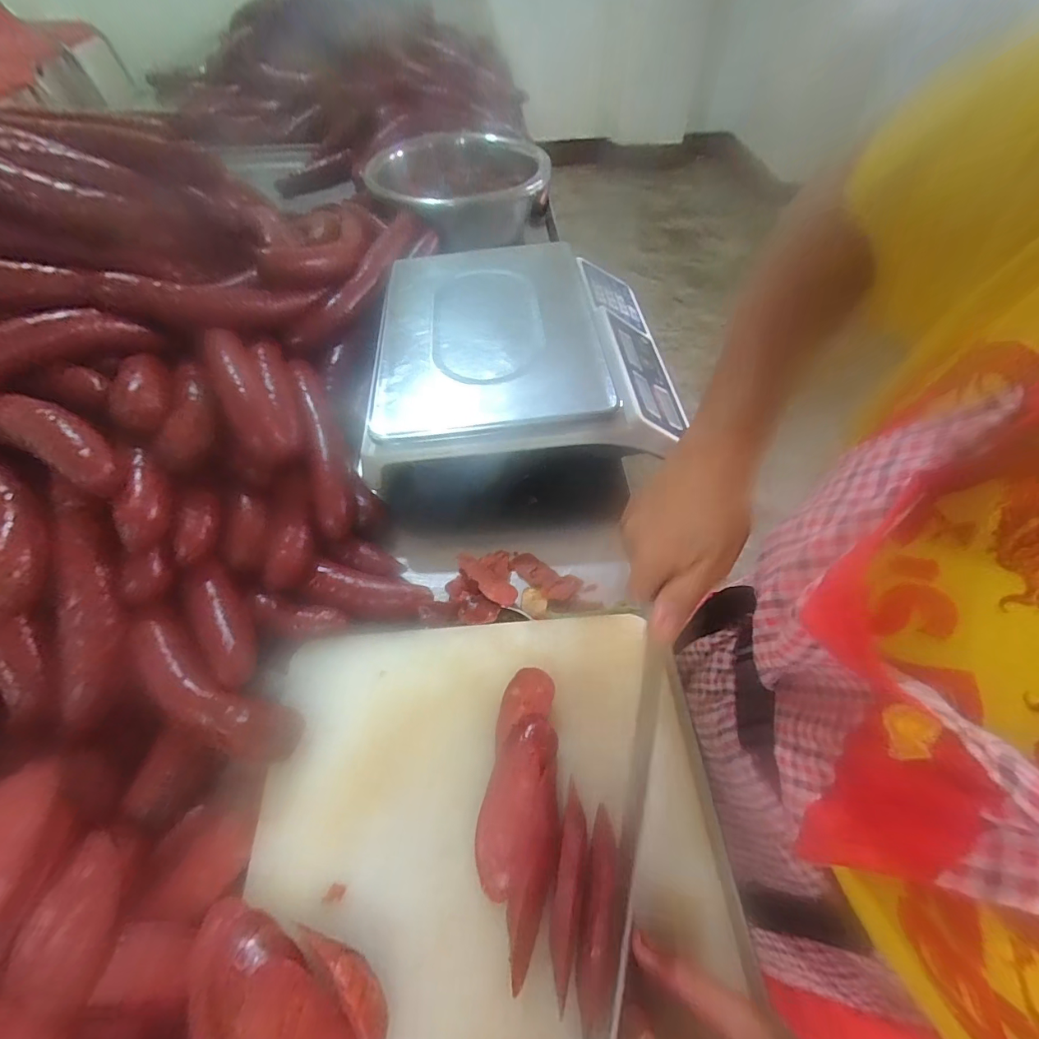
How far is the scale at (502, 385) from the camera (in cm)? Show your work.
Opposite edges: (363, 422), (688, 422)
Actual size ~ 38.6 cm
Size in pixels = 688 - 363 = 325 px
Focal length ~ 460 px
Depth = focal length * actual size / size in pixels = 460 * 38.6 / 325 = 54.6 cm
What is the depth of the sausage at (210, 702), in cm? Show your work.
Opposite edges: (129, 633), (289, 754)
Actual size ~ 14.3 cm
Size in pixels = sqrt((289 - 129)**2 + (754 - 633)**2) = 201 px
Depth = focal length * actual size / size in pixels = 460 * 14.3 / 201 = 32.7 cm
